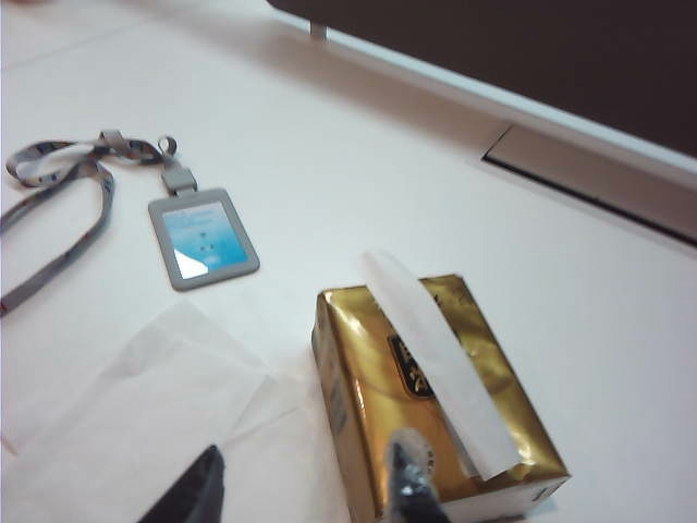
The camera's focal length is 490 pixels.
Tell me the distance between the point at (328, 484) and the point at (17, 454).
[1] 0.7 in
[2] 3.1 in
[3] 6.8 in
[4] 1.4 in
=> [3]
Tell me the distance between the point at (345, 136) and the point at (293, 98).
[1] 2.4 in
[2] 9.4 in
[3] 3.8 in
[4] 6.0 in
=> [3]
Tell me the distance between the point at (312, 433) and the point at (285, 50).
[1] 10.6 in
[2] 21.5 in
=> [2]
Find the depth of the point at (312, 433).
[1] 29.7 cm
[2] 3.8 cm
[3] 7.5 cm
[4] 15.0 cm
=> [1]
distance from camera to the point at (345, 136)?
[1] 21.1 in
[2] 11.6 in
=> [1]
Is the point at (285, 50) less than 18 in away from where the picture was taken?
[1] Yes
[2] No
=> [2]
